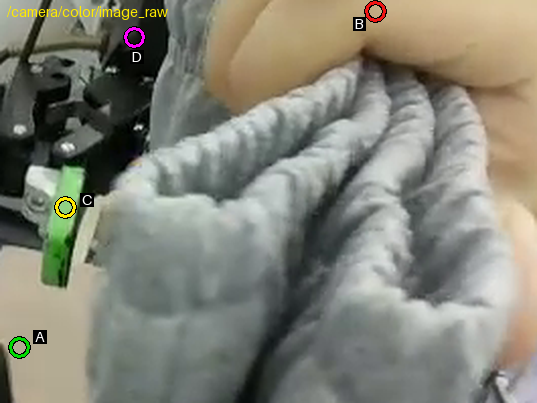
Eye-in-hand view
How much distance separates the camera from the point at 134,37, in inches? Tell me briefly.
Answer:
Maybe 11.3 inches.
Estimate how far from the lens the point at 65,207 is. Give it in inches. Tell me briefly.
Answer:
9.1 inches or so.
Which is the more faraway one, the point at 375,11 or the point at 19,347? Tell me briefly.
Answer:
The point at 19,347.
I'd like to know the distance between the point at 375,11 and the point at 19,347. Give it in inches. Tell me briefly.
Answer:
Around 26.0 inches, point to point.
